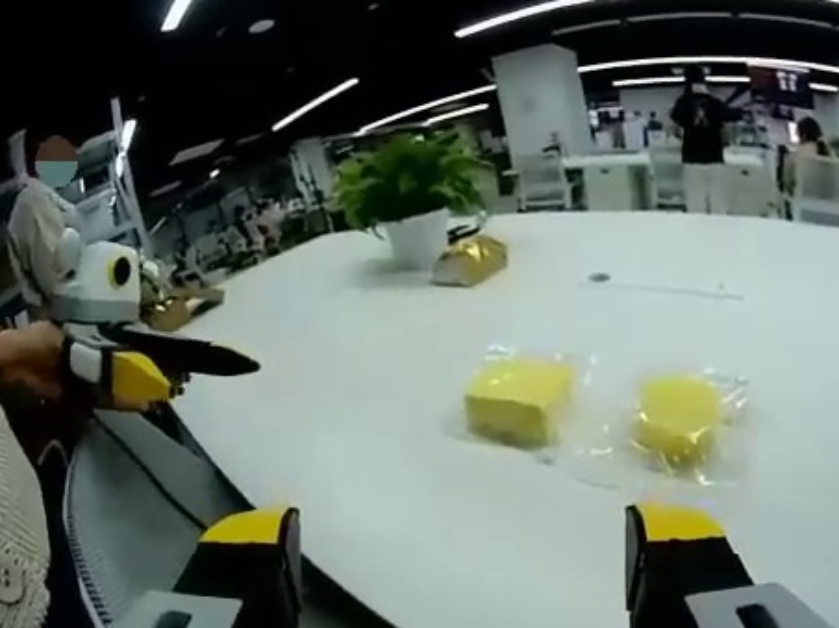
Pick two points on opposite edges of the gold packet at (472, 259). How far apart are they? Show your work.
Physical span ≈ 16.9 cm
Opposite edges: (431, 281), (504, 244)
Apparent span = sqrt((504 - 431)^2 + (281 - 244)^2) = 82 px
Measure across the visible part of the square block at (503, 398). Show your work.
Physical span ≈ 9.3 cm
Opposite edges: (465, 393), (564, 407)
Apparent span = sqrt((564 - 465)^2 + (407 - 393)^2) = 100 px
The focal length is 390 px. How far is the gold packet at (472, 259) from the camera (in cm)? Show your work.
Depth = focal length * physical span / apparent span = 390 * 16.9 / 82 = 80.4 cm
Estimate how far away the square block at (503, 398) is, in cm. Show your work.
Depth = focal length * physical span / apparent span = 390 * 9.3 / 100 = 36.3 cm
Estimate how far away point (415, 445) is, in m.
0.375
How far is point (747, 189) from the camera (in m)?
2.243
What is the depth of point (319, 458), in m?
0.384
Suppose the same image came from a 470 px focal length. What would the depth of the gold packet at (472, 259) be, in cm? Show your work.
Depth = focal length * physical span / apparent span = 470 * 16.9 / 82 = 96.9 cm
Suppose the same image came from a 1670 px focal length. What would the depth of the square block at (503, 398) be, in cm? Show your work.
Depth = focal length * physical span / apparent span = 1670 * 9.3 / 100 = 155.3 cm
